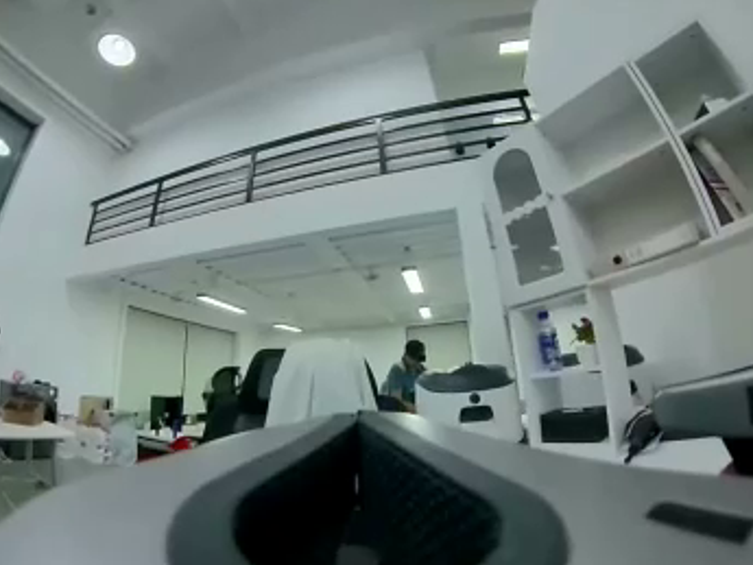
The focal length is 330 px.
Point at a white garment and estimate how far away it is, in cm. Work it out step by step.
Location: (321, 380)
Edge pixels: (271, 386), (370, 369)
Size in the image = √((370 - 271)² + (386 - 369)²) = 100 px
True size ≈ 24.3 cm
Distance = focal length · true size / size in the image = 330 · 24.3 / 100 = 80.2 cm
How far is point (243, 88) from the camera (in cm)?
420.7
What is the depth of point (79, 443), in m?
2.839
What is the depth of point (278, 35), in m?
3.924
